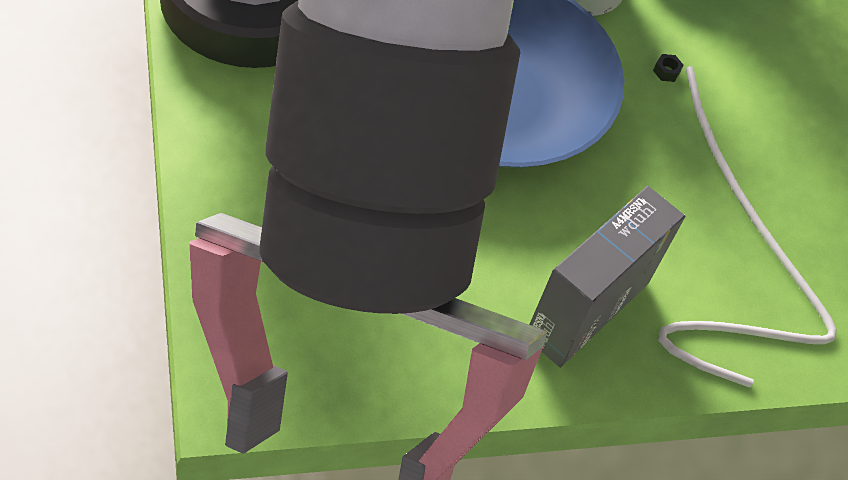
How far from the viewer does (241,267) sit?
0.474m

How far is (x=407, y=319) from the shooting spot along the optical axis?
750mm

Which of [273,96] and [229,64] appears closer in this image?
[273,96]

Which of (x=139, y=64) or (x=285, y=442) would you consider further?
(x=139, y=64)

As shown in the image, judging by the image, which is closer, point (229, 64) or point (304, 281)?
point (304, 281)

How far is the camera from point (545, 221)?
2.634ft

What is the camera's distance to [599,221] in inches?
31.85

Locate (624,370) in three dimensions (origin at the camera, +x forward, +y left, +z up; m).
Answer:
(0.754, -0.112, -0.073)

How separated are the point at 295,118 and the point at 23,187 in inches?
46.27

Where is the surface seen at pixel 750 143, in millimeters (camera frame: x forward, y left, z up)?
(862, -208, 61)

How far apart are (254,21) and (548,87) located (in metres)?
0.190

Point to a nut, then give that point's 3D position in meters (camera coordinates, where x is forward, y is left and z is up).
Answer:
[670,63], at (0.886, -0.161, 0.115)

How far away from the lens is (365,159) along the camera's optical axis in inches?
15.65

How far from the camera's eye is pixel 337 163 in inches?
15.76

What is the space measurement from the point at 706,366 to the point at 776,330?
0.174 ft

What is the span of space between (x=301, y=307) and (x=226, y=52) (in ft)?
0.575

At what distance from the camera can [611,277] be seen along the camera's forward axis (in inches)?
27.56

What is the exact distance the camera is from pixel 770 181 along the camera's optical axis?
2.780 feet
